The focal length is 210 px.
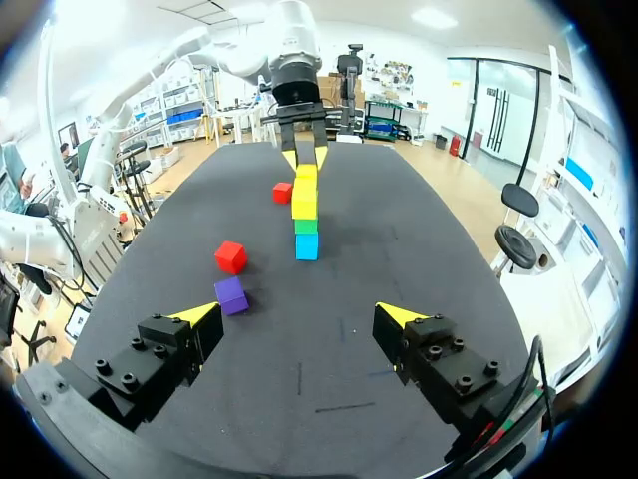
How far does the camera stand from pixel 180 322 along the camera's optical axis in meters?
0.066

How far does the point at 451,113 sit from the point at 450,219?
4981 mm

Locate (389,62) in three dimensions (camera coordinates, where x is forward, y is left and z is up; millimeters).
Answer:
(3015, -1713, 3483)

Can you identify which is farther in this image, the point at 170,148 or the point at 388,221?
the point at 170,148

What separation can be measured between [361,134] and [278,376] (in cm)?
399.4

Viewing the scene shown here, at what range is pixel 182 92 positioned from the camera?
3.111 metres

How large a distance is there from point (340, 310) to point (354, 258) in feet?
0.292

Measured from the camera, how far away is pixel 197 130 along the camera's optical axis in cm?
365.9

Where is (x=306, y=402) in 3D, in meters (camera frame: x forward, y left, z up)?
(0.150, -0.001, -0.160)

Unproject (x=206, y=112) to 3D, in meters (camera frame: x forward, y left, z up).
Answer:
(3.329, 1.943, 2.357)

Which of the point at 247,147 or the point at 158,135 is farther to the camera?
the point at 158,135

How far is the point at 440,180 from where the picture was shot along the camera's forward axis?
2.374 meters

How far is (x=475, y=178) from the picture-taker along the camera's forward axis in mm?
2597

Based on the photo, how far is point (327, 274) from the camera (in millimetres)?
275

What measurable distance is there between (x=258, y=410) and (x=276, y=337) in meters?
0.085

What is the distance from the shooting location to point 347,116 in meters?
2.289

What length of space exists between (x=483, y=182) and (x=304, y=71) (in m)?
3.832

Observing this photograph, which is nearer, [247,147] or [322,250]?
[322,250]

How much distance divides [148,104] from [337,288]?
5.498m

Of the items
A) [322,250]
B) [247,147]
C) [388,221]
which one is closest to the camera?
[322,250]

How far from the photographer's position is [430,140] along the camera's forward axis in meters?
3.990

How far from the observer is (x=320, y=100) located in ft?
0.966

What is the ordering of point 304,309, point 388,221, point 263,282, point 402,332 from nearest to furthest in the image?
1. point 402,332
2. point 304,309
3. point 263,282
4. point 388,221
